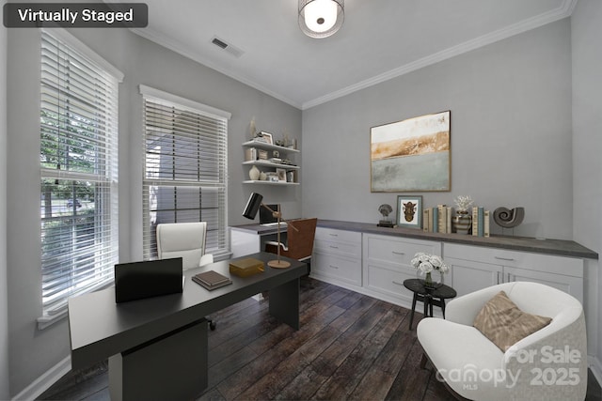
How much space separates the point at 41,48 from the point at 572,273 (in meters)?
4.22

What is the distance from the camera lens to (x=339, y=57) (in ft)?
9.13

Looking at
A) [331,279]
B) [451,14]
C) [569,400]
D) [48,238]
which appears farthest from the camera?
[331,279]

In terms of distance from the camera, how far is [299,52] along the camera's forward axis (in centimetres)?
269

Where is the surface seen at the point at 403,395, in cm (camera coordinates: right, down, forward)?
(67, 127, 139)

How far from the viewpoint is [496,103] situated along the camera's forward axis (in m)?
2.40

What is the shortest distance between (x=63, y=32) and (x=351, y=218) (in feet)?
11.9

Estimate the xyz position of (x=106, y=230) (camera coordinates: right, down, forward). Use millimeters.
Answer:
(-1817, 282, 2000)

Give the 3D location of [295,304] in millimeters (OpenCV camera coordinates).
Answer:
(-50, 1014, 2076)

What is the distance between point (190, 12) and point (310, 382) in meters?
3.38

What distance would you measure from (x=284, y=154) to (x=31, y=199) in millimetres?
3029

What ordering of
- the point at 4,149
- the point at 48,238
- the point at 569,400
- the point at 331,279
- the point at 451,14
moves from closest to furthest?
the point at 569,400 → the point at 4,149 → the point at 48,238 → the point at 451,14 → the point at 331,279

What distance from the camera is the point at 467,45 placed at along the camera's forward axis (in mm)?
2518

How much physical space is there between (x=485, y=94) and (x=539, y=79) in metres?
0.41

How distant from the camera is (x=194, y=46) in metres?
2.59

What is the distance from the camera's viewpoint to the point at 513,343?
117cm

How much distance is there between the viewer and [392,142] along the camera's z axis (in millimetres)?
3127

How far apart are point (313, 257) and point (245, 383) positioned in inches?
82.0

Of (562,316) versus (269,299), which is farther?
(269,299)

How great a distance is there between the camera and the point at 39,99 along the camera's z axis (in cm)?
142

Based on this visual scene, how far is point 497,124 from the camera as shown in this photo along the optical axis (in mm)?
2402

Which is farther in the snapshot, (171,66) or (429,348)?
(171,66)

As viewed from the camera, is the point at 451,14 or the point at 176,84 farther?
the point at 176,84
